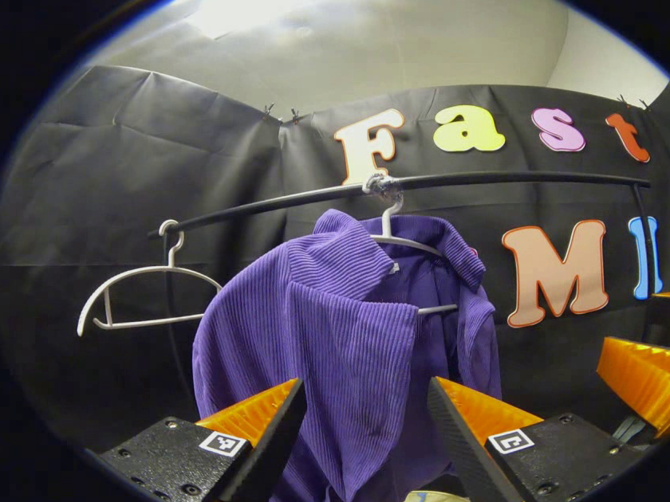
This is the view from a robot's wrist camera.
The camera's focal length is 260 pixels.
Measured in 3D, the distance from the black rail at [494, 179] to the purple corduroy shirt at [335, 332] is 278 mm.
Measured from the camera, the spot at [380, 163] is 790 mm away.
The black rail at [494, 179] appears at a camera distance of 265 mm.
Between the purple corduroy shirt at [335, 332] and the spot at [394, 353], the object deeper in the scene is the purple corduroy shirt at [335, 332].
The camera is separated from the spot at [315, 76] by 1053 mm.
Relative to the camera, the spot at [310, 294] sits at a depth of 197 mm.
Of the two, the spot at [364, 264] and the spot at [305, 86], the one nearest the camera is the spot at [364, 264].
